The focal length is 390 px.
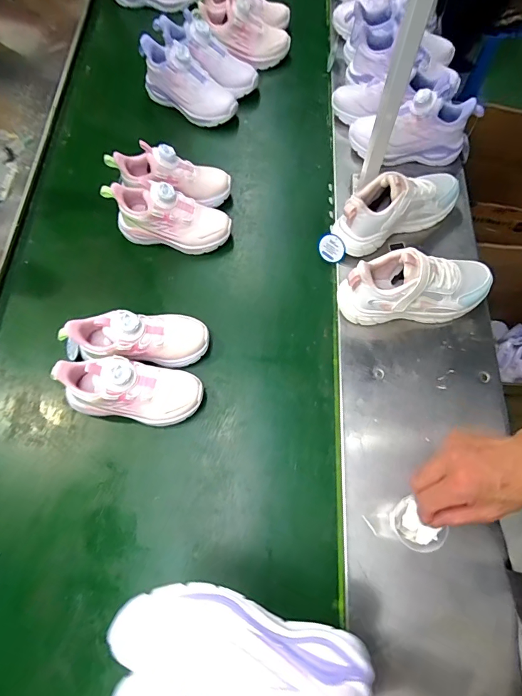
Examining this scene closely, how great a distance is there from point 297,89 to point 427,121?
334 mm

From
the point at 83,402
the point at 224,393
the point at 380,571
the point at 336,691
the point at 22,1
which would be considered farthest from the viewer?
the point at 22,1

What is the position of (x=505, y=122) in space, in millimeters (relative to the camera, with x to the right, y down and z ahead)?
(733, -674, 1200)

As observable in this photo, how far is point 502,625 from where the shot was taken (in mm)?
450

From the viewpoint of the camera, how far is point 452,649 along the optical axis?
453mm

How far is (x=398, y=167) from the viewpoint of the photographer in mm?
760

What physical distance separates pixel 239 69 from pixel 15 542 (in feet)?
3.117

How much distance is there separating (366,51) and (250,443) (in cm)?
76.2

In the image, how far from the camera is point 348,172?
0.769m

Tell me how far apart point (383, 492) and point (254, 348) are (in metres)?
0.289

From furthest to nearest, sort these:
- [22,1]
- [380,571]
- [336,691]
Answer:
[22,1]
[380,571]
[336,691]

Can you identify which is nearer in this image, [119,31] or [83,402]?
[83,402]

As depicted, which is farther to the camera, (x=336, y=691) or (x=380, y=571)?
(x=380, y=571)

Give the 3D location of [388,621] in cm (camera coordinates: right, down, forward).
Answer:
(15.5, 33.4, 46.2)

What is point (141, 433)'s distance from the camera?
58.4cm

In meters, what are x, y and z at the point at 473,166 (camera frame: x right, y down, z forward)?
(0.716, -0.609, 1.343)

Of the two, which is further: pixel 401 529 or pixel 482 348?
pixel 482 348

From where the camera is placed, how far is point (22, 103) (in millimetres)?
826

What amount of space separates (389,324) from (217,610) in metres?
0.459

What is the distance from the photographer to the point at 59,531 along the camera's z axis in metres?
0.526

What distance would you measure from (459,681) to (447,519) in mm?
233

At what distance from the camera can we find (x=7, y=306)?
0.665 metres

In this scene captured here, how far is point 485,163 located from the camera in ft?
4.369
